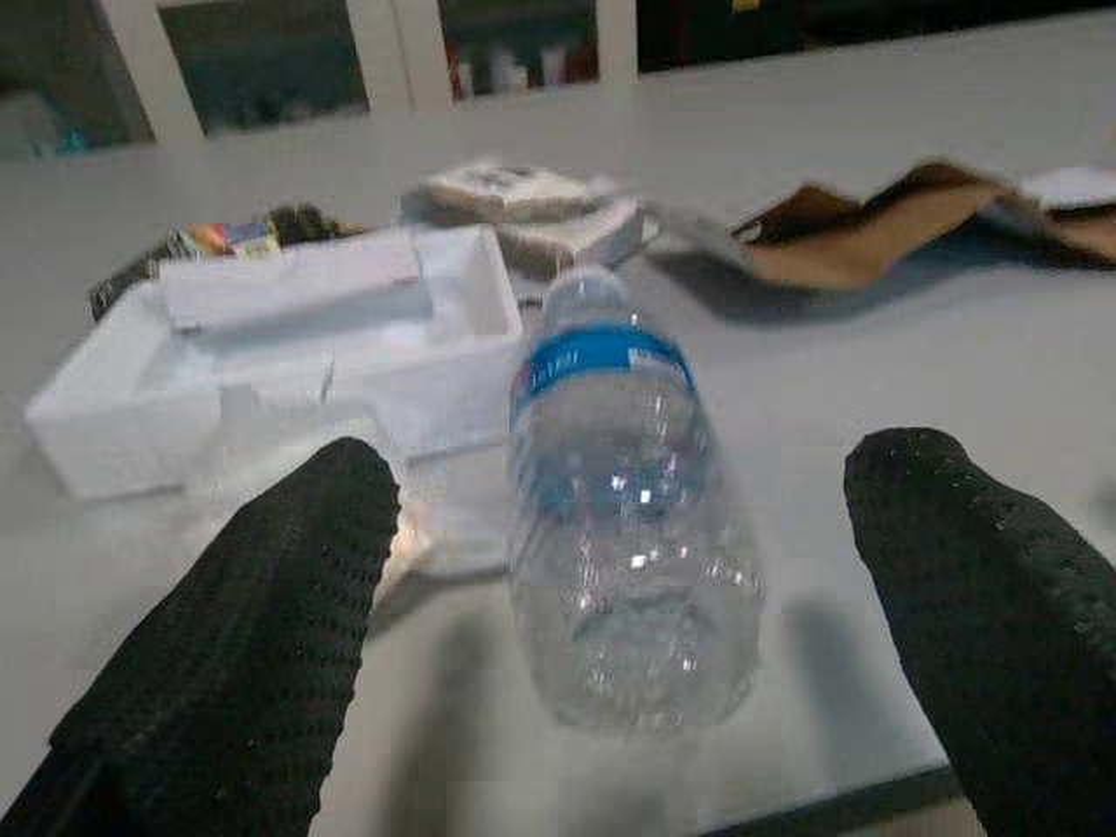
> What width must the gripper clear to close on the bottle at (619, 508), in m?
Probably around 0.046 m.
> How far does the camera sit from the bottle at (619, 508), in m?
It's about 0.134 m away.
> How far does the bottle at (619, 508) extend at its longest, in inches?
It measures roughly 4.2 in.
